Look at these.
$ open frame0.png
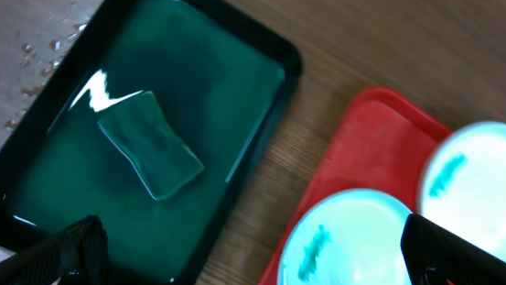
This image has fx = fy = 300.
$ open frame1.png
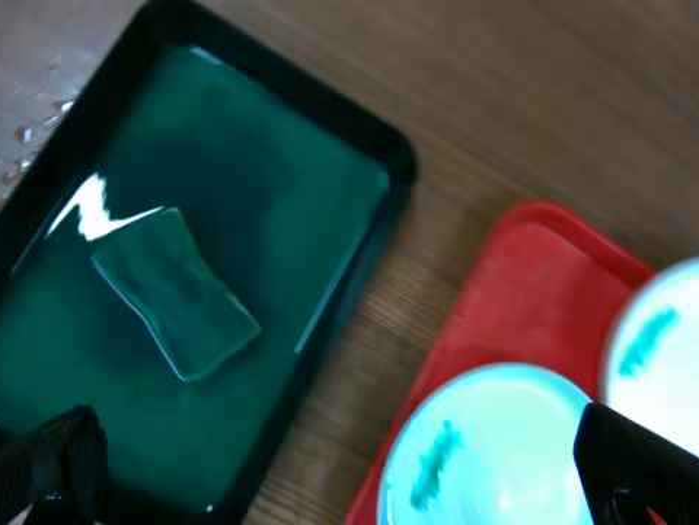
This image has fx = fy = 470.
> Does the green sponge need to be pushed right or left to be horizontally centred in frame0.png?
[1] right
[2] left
1
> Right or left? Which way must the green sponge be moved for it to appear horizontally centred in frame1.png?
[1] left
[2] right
2
